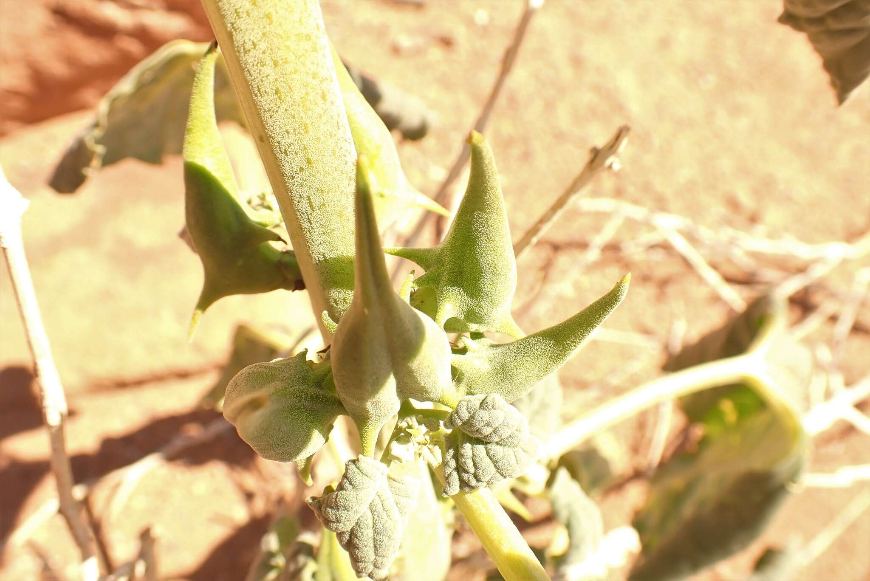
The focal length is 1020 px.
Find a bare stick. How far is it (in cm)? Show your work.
Pixel: (574, 188)
Edge pixels: (515, 254), (628, 129)
Size in the image = sqrt((628 - 515)**2 + (254 - 129)**2) = 169 px
Actual size ~ 2.0 cm
Depth = focal length * actual size / size in the image = 1020 * 2.0 / 169 = 12.1 cm
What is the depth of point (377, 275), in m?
0.079
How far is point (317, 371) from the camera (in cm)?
9.0
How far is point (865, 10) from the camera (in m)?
0.107
